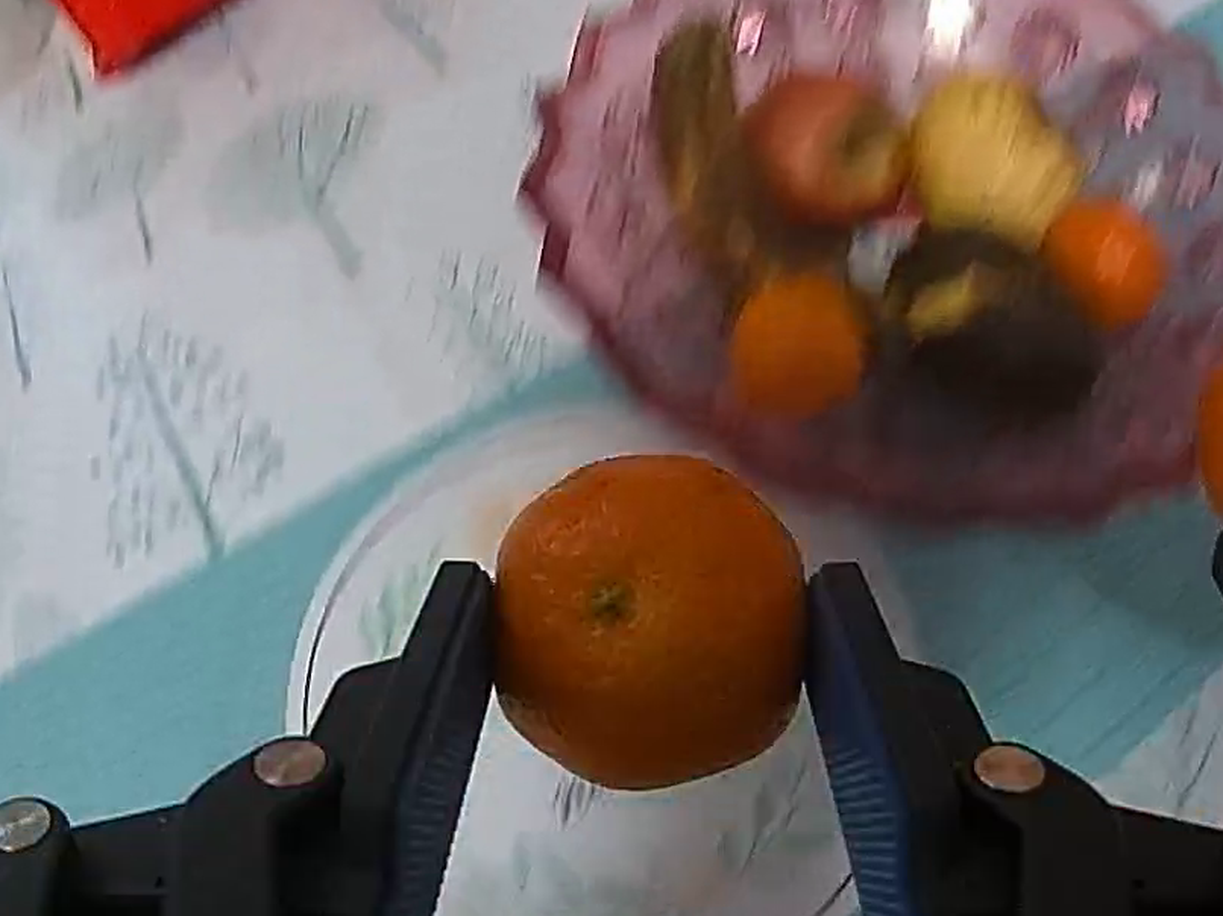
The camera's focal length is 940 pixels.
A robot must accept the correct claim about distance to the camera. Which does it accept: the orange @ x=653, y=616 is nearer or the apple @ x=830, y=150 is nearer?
the orange is nearer
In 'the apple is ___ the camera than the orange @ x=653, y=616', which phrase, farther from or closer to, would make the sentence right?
farther from
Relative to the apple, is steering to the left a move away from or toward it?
away from
